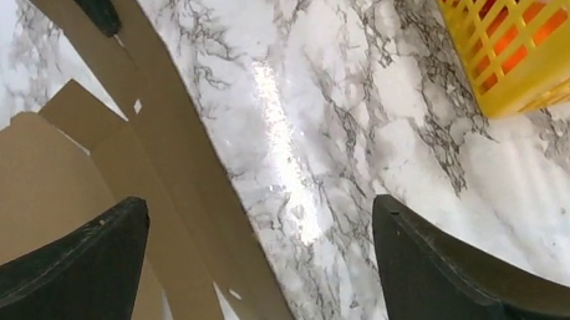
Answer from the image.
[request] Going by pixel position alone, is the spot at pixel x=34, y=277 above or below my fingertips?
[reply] In the image, the spot at pixel x=34, y=277 is below the fingertips.
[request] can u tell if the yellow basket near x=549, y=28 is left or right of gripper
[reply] Pretty sure it's right.
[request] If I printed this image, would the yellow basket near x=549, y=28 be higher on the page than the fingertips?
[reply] Yes.
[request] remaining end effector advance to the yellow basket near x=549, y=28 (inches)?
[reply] 5.8 inches ahead.
